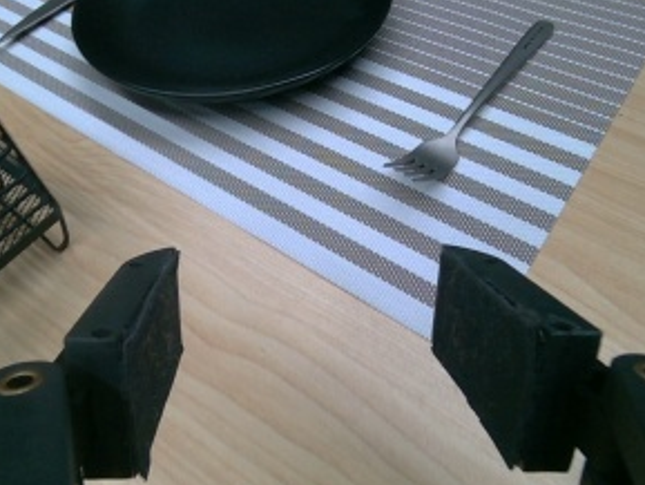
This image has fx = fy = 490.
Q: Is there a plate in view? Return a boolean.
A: true
